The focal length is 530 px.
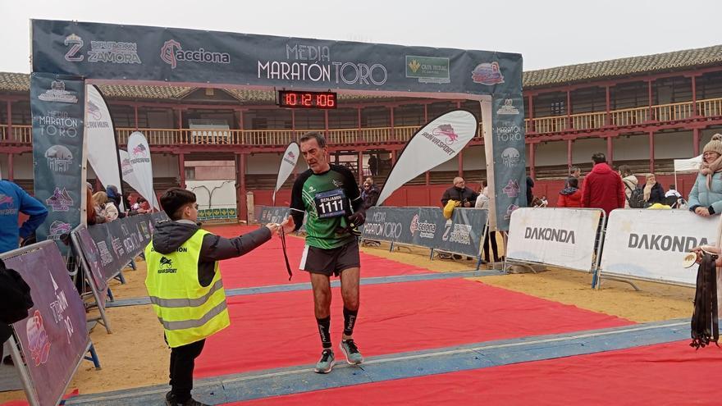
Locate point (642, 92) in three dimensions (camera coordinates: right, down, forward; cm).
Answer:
(1598, -630, 3041)

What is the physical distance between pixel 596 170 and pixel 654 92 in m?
25.7

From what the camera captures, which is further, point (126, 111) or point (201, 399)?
point (126, 111)

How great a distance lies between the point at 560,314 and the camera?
5879 millimetres

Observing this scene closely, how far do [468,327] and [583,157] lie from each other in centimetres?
2879

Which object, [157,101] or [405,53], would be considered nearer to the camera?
[405,53]

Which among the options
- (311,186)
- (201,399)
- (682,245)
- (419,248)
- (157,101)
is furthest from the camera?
(157,101)

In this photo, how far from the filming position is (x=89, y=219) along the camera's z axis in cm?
737

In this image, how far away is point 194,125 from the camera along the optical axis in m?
34.1

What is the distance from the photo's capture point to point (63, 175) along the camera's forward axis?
22.7 feet

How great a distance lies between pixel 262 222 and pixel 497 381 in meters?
25.2

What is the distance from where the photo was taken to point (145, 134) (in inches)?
1273

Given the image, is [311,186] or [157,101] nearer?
[311,186]

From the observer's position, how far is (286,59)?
8.22m

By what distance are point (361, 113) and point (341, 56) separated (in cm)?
2753

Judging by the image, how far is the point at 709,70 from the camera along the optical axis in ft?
90.2

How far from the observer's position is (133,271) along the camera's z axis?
37.6ft

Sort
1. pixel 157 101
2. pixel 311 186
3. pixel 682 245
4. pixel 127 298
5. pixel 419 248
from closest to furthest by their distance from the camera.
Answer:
pixel 311 186 → pixel 682 245 → pixel 127 298 → pixel 419 248 → pixel 157 101

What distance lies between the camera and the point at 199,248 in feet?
10.5

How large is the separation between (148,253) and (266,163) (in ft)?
106

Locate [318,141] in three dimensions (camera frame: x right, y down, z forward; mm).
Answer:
(-334, -487, 4230)

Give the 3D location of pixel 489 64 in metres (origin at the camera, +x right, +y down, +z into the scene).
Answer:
(2.26, -2.44, 9.40)

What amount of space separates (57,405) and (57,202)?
14.5 feet
